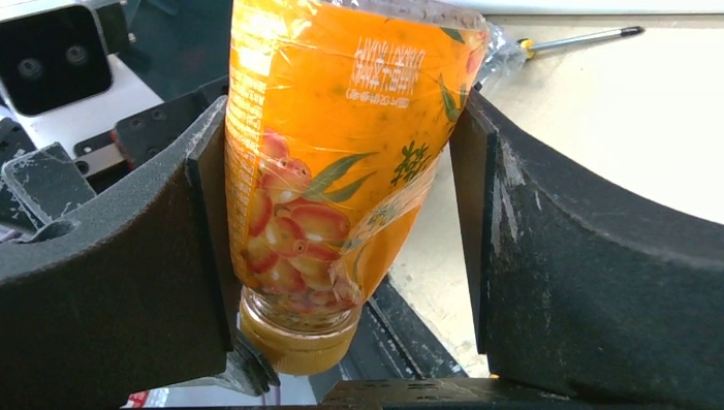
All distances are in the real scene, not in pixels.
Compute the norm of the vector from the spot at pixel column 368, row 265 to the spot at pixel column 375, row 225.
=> 1.4 cm
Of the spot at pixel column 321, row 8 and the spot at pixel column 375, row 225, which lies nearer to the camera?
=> the spot at pixel column 321, row 8
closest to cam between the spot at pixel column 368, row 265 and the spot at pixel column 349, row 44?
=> the spot at pixel column 349, row 44
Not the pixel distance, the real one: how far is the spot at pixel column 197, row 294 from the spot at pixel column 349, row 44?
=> 6.2 cm
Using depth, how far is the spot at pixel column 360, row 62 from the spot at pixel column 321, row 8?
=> 1.3 cm
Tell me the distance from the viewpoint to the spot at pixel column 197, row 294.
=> 9.7 cm
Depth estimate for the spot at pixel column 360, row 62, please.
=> 9.2 cm
